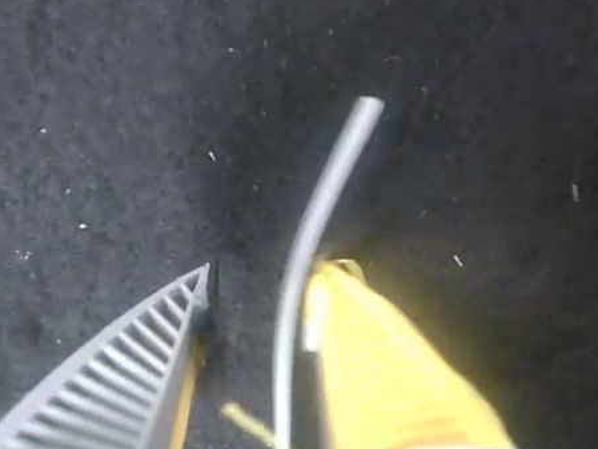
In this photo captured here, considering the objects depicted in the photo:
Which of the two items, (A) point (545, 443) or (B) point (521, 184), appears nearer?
(B) point (521, 184)

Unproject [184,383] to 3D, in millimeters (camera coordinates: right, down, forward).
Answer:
(-20, 28, 108)

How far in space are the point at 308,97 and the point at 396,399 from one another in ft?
0.219

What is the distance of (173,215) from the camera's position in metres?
0.138

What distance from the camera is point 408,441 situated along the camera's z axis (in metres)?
0.087

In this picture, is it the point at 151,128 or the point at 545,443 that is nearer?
the point at 151,128

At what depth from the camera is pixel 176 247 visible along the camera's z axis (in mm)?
141

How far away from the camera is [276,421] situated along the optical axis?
15.6 centimetres

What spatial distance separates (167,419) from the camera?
0.097 meters

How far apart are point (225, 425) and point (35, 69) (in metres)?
0.097

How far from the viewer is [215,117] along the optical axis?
5.19 inches

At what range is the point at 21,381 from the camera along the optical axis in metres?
0.151

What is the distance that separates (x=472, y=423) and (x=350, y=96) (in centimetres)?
7.2

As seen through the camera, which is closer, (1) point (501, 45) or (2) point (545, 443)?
(1) point (501, 45)

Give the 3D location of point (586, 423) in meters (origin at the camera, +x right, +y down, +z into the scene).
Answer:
(0.073, 0.050, 0.158)

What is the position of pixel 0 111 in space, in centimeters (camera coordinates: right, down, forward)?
(-6.5, -2.5, 13.0)

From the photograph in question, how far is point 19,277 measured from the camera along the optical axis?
0.142m

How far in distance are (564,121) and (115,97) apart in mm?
98

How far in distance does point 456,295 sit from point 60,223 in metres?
0.094

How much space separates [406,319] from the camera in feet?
0.485

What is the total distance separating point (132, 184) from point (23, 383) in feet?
0.196
